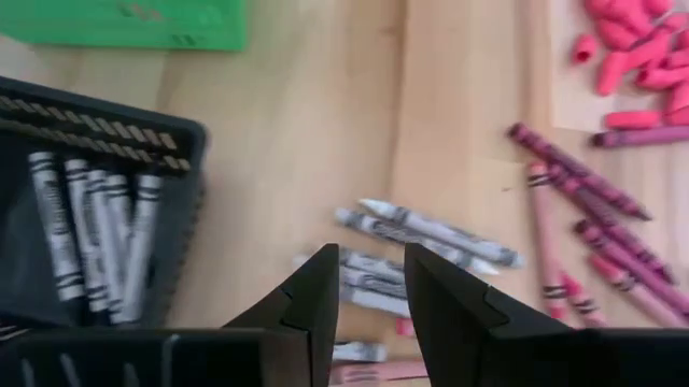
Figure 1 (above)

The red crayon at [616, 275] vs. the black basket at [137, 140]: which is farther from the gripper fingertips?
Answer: the red crayon
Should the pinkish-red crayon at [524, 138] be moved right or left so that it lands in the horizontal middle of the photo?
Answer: left
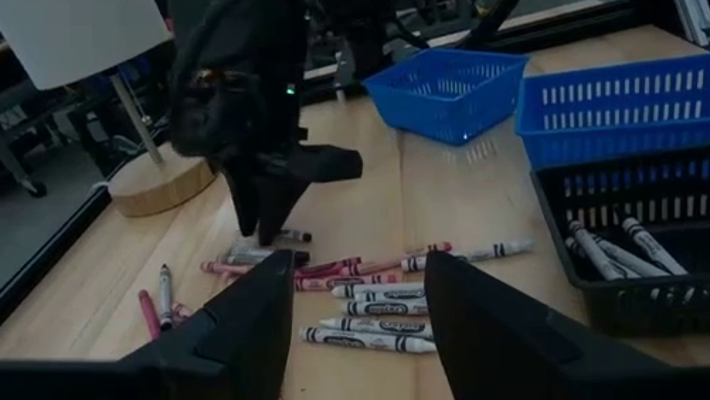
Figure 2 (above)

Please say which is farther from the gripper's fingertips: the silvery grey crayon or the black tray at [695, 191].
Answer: the black tray
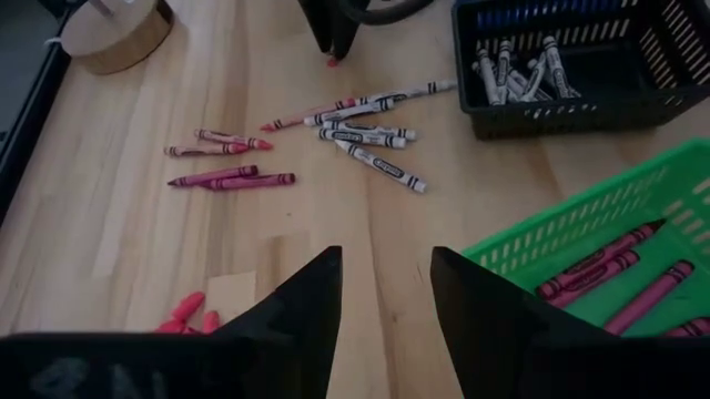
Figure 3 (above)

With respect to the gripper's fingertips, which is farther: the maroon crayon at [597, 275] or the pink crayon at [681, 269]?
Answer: the pink crayon
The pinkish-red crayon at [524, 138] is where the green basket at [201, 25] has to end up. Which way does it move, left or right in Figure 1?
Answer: right
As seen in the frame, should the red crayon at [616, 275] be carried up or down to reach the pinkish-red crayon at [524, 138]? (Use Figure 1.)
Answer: up
